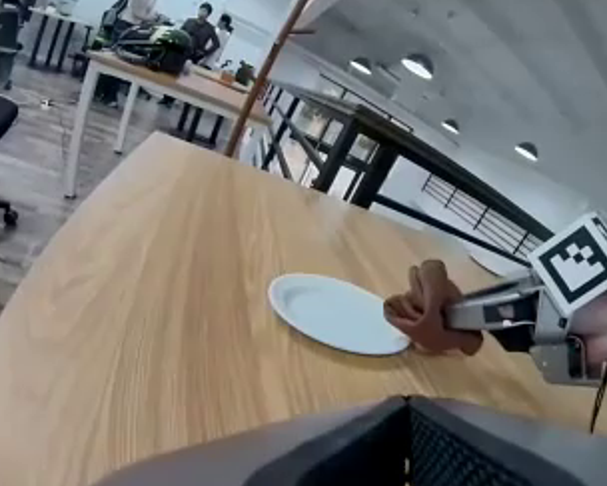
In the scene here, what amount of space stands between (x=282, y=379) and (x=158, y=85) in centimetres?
168.5

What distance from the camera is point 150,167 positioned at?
1.649 ft

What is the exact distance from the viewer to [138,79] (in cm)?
143.5

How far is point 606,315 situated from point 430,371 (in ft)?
0.669

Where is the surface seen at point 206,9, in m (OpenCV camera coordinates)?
(-1.760, -3.638, 4.270)

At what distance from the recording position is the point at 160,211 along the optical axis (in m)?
0.397

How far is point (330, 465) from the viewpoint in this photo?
0.068 m

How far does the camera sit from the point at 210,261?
1.150ft

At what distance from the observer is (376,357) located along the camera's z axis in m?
0.308

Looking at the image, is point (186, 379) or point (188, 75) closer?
point (186, 379)

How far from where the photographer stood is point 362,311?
0.365 meters

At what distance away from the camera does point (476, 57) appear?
4131mm

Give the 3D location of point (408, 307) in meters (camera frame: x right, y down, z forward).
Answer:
(0.106, 0.067, 0.294)

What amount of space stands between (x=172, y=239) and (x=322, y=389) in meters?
0.235

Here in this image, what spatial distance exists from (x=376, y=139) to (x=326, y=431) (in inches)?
36.31

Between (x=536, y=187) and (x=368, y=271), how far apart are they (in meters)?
6.406

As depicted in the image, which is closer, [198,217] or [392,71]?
[198,217]

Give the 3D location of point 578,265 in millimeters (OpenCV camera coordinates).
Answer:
(222, 19, 179)

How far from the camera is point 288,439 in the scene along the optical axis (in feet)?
0.257

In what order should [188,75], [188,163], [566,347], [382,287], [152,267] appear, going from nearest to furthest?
[566,347], [152,267], [382,287], [188,163], [188,75]

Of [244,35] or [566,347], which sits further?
[244,35]

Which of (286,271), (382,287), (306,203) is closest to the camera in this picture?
(286,271)

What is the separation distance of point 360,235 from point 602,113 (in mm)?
5429
